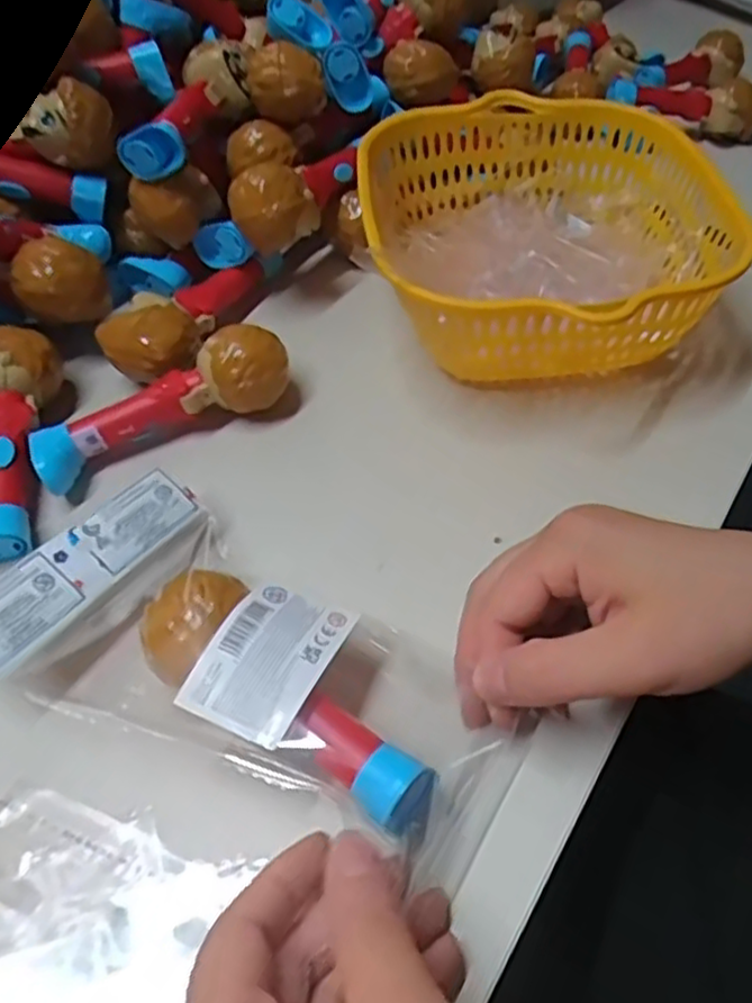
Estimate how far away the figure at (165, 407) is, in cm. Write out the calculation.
Edges: (29, 460), (286, 352)
Real size ≈ 13.6 cm
Size in pixels = √((286 - 29)² + (460 - 352)²) = 279 px
Focal length ≈ 740 px
Distance = focal length · real size / size in pixels = 740 · 13.6 / 279 = 36.1 cm
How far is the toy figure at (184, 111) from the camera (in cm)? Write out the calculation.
Edges: (245, 53), (127, 172)
Real size ≈ 9.6 cm
Size in pixels = √((245 - 127)² + (172 - 53)²) = 168 px
Distance = focal length · real size / size in pixels = 740 · 9.6 / 168 = 42.3 cm
